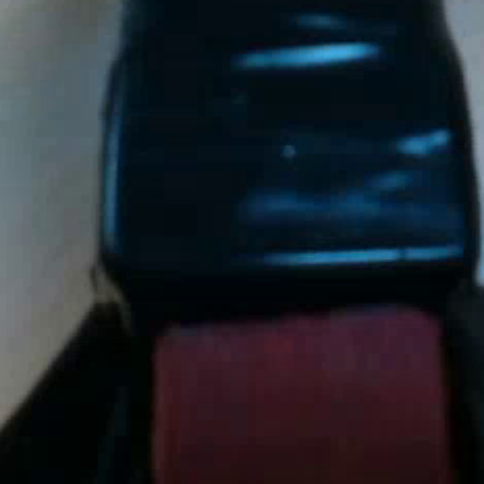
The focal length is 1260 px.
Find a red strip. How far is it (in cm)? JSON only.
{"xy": [298, 426], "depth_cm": 8.0}
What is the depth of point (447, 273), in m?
0.083
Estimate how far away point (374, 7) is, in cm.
9.1
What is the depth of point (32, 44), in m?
0.257
